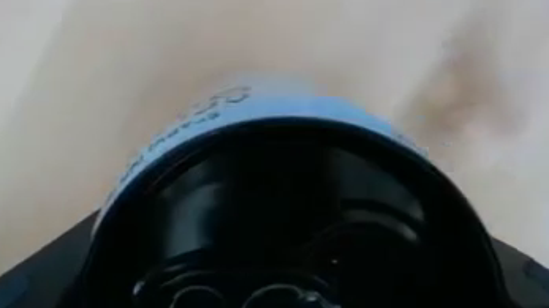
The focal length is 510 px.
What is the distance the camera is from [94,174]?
21.5cm

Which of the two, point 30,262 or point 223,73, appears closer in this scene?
point 30,262

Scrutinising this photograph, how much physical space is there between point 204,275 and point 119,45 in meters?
0.152

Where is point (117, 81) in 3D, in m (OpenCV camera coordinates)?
(-0.065, -0.030, 0.206)

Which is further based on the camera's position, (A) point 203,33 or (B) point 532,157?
(B) point 532,157

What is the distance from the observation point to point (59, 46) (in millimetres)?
201

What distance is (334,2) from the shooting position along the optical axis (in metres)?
0.206

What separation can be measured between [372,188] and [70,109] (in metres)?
0.167

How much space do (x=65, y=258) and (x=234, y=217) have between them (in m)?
0.026

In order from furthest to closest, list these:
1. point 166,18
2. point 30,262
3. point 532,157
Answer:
point 532,157, point 166,18, point 30,262

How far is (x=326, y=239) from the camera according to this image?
0.249 ft

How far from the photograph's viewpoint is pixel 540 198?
0.762 feet

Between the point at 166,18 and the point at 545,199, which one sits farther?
the point at 545,199

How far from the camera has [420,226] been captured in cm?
7.8

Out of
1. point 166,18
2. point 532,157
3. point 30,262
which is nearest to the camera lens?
point 30,262

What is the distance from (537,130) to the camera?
22.5 centimetres

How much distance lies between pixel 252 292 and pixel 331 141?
0.081 feet

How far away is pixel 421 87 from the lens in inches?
8.54

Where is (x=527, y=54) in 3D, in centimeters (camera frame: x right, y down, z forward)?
(9.8, -4.0, 21.7)

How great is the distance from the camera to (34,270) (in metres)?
0.068

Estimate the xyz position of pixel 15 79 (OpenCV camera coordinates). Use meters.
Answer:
(-0.110, -0.031, 0.202)

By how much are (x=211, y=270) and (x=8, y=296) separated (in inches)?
1.09

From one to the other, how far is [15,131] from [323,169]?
17.9 centimetres
